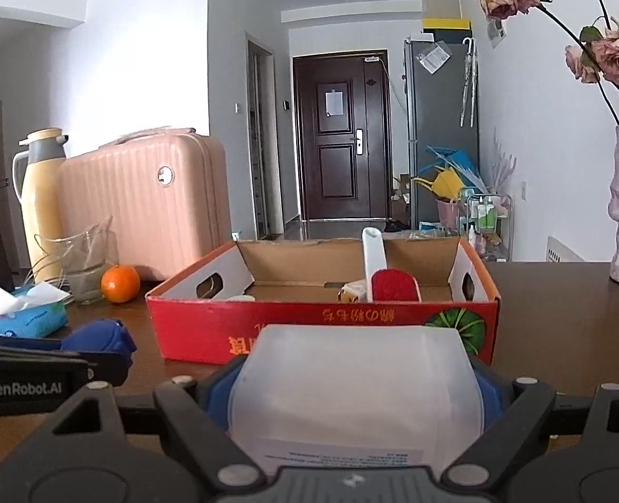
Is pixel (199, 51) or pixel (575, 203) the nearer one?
Pixel (575, 203).
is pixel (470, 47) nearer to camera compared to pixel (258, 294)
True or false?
False.
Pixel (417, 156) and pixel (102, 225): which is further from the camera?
Pixel (417, 156).
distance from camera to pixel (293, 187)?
Roughly 487 cm.
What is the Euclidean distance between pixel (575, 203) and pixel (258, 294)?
Roughly 116 cm.
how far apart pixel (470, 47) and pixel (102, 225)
Roughly 296 cm.
